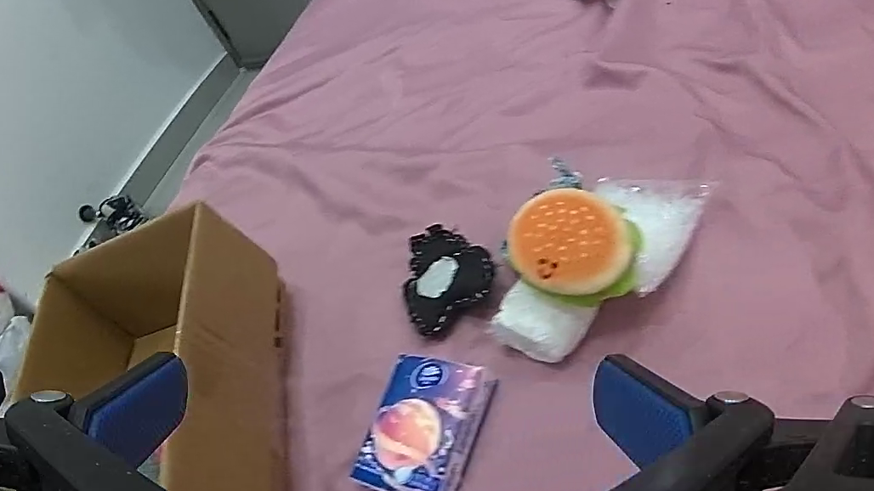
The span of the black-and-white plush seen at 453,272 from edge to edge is 5 cm.
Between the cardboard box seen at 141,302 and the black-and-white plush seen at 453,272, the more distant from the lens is the cardboard box.
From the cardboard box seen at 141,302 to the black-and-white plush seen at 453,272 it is 23 cm.
